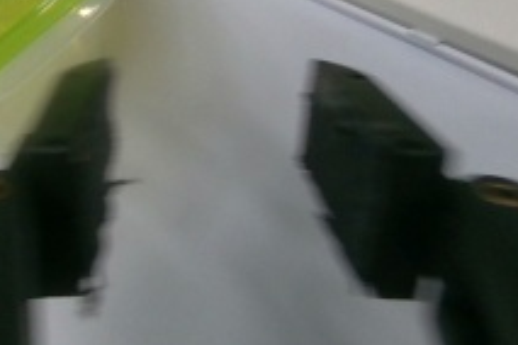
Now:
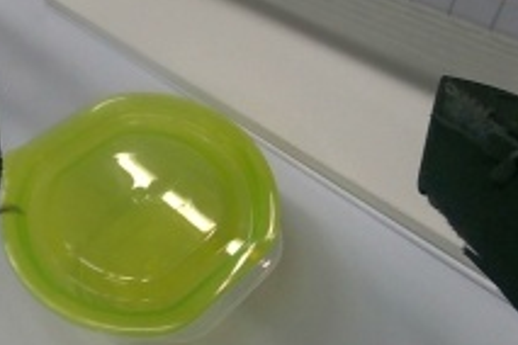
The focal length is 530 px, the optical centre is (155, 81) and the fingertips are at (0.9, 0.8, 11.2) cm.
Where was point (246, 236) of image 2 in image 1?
out of view
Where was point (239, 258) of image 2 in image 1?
[53, 1]
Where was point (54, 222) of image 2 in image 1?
out of view
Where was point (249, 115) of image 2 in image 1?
out of view
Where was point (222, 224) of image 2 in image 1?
out of view
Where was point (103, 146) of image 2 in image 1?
out of view
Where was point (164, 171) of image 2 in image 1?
out of view
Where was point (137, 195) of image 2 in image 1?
out of view
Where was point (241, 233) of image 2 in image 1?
out of view
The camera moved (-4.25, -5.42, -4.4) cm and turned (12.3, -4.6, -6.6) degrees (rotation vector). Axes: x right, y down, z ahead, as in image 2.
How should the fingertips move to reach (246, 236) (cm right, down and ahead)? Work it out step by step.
Match in image 1: out of view, so can't triangulate
Depth: about 18.7 cm
Right of the camera = (x - centre x) * depth / focal length = (246 - 155) * 18.7 / 530 = 3.2 cm
Down from the camera = (y - centre y) * depth / focal length = (236 - 81) * 18.7 / 530 = 5.5 cm
From the fingertips = (right, down, depth) - fingertips = (3.2, 5.5, 18.7) - (0.9, 0.8, 11.2) = (2.3, 4.7, 7.5) cm
Between the fingers? no
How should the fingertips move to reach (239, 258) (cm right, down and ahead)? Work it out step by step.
Match in image 1: (53, 1)
Lens distortion: small
With the camera's turn undone = (53, 1) rotated by (-12.3, 4.6, 6.6) degrees = (101, 107)
Shift in y = 107 - 258 = -151 px
Pixels from centre = 107 - 81 = 26 px
Depth = (focal length * move down - pixels from centre * move ahead) / shift = (530 * (-5.42) - 26 * (-4.4)) / (-151) = (-2872.6 - (-114.4)) / (-151) = -2758.2 / (-151) = 18.3 cm
Right of the camera = (x - centre x) * depth / focal length = (239 - 155) * 18.3 / 530 = 2.9 cm
Down from the camera = (y - centre y) * depth / focal length = (258 - 81) * 18.3 / 530 = 6.1 cm
From the fingertips = (right, down, depth) - fingertips = (2.9, 6.1, 18.3) - (0.9, 0.8, 11.2) = (2.0, 5.3, 7.1) cm
Between the fingers? no
